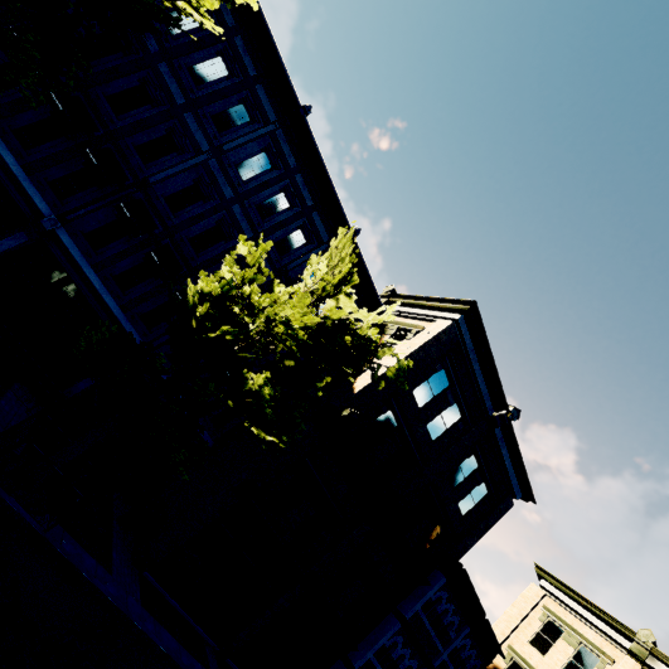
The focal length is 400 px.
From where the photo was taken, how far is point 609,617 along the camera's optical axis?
66.3 feet

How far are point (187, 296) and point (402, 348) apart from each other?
9251 mm

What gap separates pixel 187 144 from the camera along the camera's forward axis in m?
14.9

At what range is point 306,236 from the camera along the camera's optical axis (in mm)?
17591

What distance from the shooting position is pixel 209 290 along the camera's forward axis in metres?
9.19

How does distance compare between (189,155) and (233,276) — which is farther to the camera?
(189,155)

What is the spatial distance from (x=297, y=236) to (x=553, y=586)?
2417 cm

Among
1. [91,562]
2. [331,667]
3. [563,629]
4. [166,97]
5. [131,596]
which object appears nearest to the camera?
[91,562]

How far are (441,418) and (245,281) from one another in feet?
37.1

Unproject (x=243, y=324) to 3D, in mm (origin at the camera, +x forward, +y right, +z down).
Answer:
(10039, -2270, -229)

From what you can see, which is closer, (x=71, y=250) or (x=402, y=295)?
(x=71, y=250)

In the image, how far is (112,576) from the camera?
10126 mm

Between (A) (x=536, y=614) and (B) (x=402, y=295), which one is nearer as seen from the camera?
(B) (x=402, y=295)

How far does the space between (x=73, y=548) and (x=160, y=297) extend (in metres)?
8.82

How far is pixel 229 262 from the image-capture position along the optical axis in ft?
32.1

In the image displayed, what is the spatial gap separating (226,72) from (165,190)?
16.1 feet

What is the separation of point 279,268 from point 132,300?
576 cm

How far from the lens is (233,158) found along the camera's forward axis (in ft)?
52.0

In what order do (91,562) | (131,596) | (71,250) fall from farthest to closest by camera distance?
(71,250) → (131,596) → (91,562)

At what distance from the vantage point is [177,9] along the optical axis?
32.2 feet

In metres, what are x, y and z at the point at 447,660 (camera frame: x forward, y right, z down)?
(18.82, 5.51, 15.92)

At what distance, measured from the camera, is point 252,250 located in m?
9.68

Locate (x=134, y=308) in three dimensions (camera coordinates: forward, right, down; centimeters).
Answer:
(1466, -732, -93)
